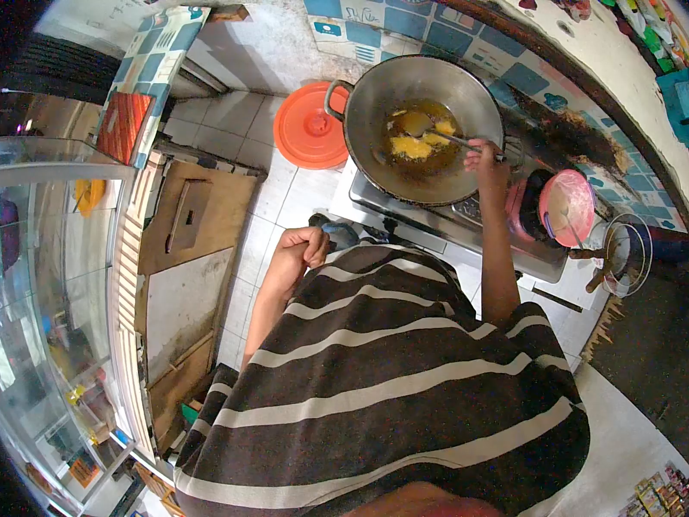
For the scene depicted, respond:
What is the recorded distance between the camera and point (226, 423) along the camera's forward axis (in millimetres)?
200

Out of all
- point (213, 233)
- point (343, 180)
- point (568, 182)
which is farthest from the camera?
point (213, 233)

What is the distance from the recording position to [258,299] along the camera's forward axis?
0.357 metres

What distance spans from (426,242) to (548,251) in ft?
1.309

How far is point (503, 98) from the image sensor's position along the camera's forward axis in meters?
0.550

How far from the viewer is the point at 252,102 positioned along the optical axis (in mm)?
1271

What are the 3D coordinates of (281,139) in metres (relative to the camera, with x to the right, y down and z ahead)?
(-0.269, -0.493, 0.997)

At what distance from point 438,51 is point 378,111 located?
0.243 metres

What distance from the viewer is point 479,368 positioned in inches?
8.12

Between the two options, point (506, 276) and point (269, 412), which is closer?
point (269, 412)

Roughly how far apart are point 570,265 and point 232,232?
4.910 ft

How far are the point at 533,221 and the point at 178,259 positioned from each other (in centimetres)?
119.5

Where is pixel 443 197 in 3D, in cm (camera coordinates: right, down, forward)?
(25.1, -15.8, 62.8)

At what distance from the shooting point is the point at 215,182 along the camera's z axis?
878 mm

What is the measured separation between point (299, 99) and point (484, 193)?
0.851 m

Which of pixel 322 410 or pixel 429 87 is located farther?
pixel 429 87

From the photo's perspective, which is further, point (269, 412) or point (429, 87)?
point (429, 87)

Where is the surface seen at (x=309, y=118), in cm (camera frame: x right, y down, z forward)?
(-14.5, -55.1, 93.3)

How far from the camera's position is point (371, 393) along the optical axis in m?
0.202

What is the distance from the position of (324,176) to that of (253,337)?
110.7 centimetres

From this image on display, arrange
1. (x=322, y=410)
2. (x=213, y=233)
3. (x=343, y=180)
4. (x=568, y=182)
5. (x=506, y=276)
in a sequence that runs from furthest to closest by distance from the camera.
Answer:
(x=213, y=233), (x=343, y=180), (x=568, y=182), (x=506, y=276), (x=322, y=410)

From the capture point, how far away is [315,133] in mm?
968

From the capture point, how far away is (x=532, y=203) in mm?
619
